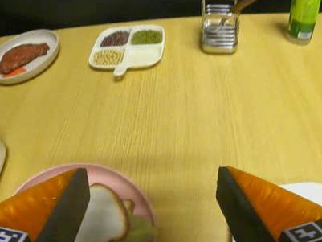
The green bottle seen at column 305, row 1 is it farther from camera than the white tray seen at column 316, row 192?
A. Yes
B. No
A
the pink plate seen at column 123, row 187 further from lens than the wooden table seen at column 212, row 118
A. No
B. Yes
A
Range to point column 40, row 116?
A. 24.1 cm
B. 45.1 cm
B
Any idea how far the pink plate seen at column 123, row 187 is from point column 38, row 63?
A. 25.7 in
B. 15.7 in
B
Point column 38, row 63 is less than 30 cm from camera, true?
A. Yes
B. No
B
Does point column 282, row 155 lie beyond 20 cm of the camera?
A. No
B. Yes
B
